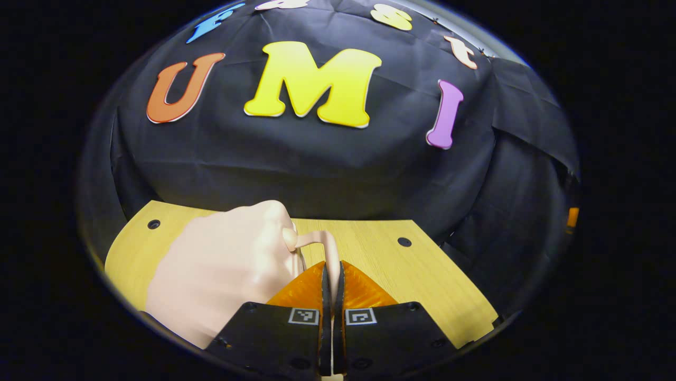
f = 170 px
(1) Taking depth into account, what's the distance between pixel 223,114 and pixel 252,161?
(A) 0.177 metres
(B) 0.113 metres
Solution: A
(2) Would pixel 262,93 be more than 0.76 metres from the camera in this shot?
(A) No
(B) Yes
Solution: A
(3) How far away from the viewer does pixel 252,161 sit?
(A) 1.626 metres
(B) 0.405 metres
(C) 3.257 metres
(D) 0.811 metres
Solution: B
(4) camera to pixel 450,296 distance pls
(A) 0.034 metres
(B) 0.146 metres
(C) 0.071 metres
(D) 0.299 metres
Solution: D
